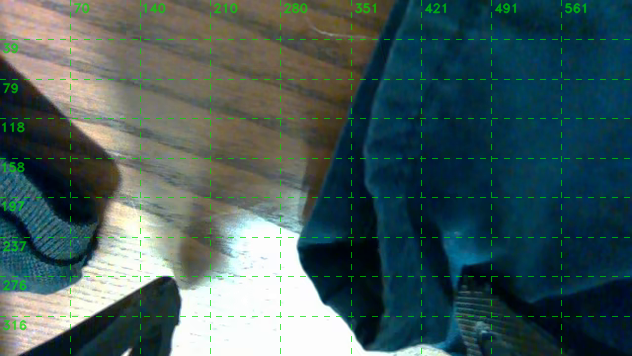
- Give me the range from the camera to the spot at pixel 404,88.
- Estimated at 0.067 m.
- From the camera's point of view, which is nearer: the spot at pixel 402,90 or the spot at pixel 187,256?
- The spot at pixel 402,90 is in front.
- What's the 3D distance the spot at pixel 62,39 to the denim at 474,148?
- 0.096 m
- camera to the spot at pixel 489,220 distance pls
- 0.079 m, roughly.
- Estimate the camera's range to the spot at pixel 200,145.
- The spot at pixel 200,145 sits about 0.080 m away.
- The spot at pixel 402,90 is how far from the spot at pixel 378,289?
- They're about 0.049 m apart.
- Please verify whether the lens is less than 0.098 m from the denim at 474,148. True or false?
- true
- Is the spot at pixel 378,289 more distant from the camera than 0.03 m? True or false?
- true
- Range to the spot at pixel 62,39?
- 0.071 m or so.
